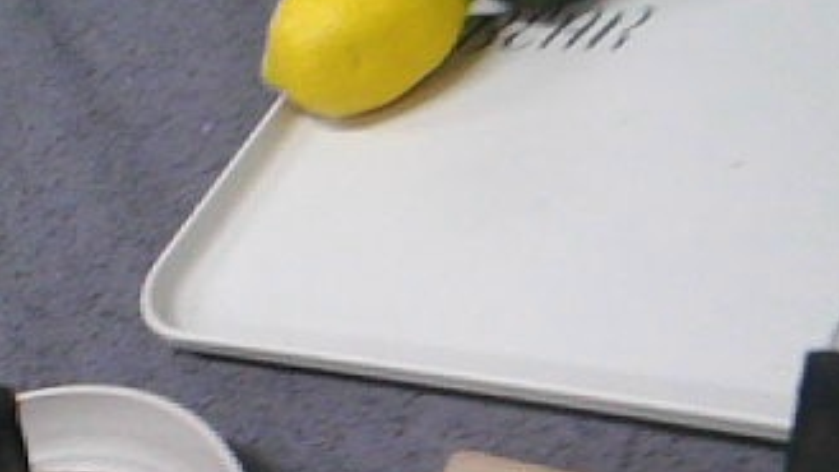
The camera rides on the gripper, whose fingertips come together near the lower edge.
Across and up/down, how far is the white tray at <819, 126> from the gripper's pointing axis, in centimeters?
14.7 cm to the right, then 8.9 cm down
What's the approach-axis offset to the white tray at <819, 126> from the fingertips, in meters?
0.326 m
